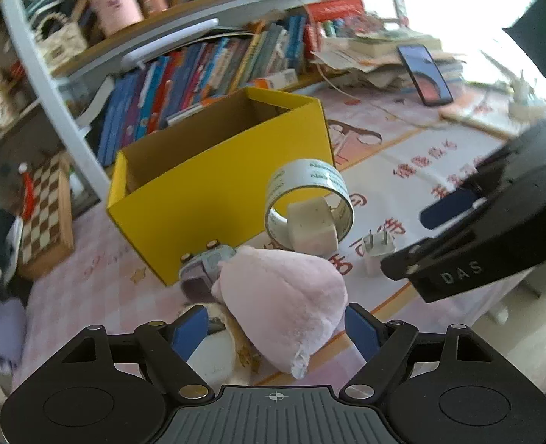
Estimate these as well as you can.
camera to pixel [183, 62] distance pls 58.7 cm
camera to pixel [294, 399] distance pls 5.5 cm
camera to pixel [229, 378] distance pls 17.3 cm
camera to pixel [108, 361] distance pls 6.5 cm
